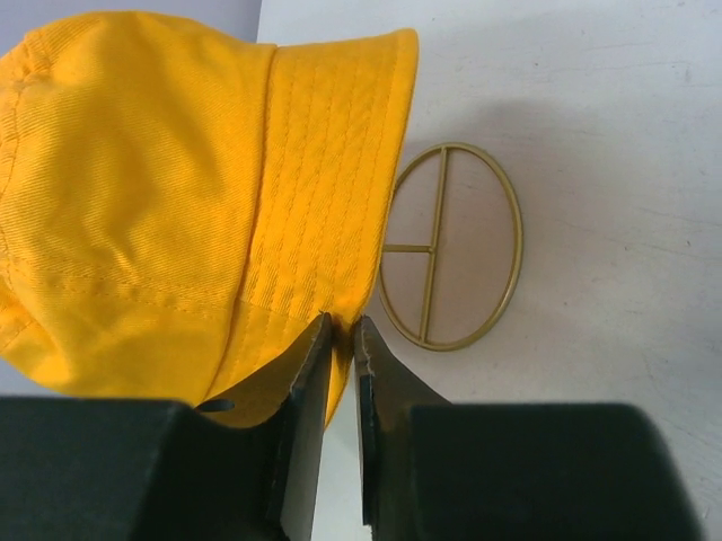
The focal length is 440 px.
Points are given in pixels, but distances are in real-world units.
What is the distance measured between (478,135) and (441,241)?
0.074 metres

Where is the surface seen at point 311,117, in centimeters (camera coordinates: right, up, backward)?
(-1.6, 5.1, -14.0)

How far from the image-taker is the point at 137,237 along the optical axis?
0.142 metres

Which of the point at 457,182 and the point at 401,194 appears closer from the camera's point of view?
the point at 457,182

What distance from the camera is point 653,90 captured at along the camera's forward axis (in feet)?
0.643

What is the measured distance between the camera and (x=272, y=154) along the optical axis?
141mm

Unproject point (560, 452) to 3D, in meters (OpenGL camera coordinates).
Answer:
(0.014, -0.012, -0.031)

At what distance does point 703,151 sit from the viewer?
0.179m

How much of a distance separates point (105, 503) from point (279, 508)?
0.043 meters

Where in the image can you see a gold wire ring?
(451, 259)

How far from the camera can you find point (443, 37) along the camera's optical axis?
0.312 m

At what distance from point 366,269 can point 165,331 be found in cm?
7.0

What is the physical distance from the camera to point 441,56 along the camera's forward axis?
31.4 centimetres

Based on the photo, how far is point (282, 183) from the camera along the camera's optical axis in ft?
0.458

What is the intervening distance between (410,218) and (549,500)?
1.035 ft

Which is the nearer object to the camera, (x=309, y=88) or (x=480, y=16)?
(x=309, y=88)

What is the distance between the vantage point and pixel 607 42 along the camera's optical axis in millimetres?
213

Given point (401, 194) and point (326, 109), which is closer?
point (326, 109)
